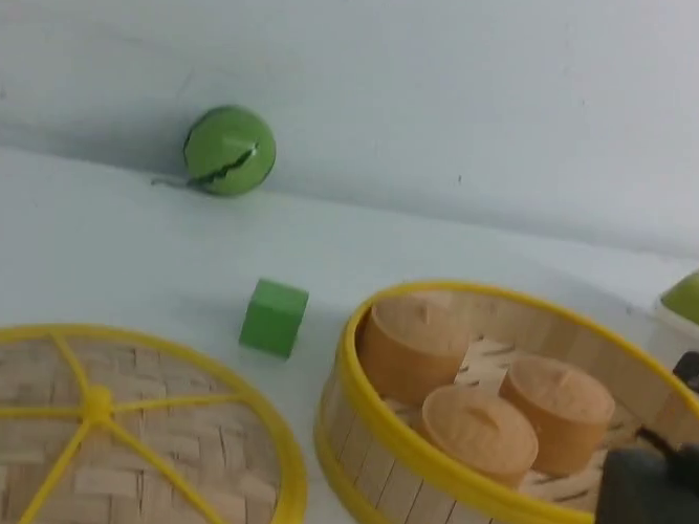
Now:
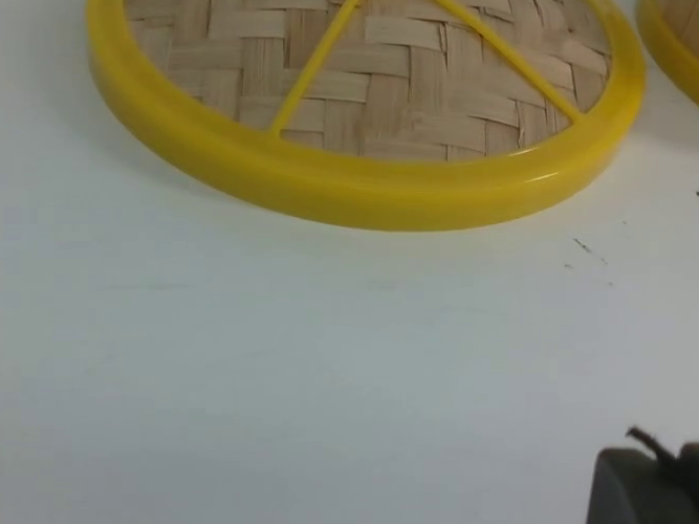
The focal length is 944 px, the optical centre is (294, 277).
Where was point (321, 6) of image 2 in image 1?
[40, 460]
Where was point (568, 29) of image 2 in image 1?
[246, 465]
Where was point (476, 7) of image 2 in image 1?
[171, 452]
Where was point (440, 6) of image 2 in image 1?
[142, 456]
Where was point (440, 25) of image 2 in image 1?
[139, 474]
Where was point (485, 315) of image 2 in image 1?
out of view
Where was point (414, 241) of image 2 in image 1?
out of view
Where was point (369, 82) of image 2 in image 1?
out of view
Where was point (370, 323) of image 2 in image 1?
out of view
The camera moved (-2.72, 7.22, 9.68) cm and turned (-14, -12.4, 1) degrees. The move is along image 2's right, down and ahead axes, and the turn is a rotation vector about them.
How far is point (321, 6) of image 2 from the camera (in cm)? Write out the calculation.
In image 1: (40, 460)
Lens distortion: small
With the camera's turn undone = (40, 460) rotated by (14, 12.4, -1) degrees = (255, 226)
Parallax in y = 226 - 6 = 220 px
Pixels from centre = 226 - 277 = -51 px
Depth = (focal length · move down - pixels from centre · move ahead) / parallax = (944 · 7.22 - (-51) · 9.68) / 220 = (6815.68 - (-493.68)) / 220 = 7309.36 / 220 = 33.2 cm
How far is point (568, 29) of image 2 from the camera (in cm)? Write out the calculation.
In image 1: (246, 465)
Lens distortion: small
With the camera's turn undone = (246, 465) rotated by (14, 12.4, -1) degrees = (453, 231)
Parallax in y = 231 - 29 = 202 px
Pixels from centre = 231 - 277 = -46 px
Depth = (focal length · move down - pixels from centre · move ahead) / parallax = (944 · 7.22 - (-46) · 9.68) / 202 = (6815.68 - (-445.28)) / 202 = 7260.96 / 202 = 35.9 cm
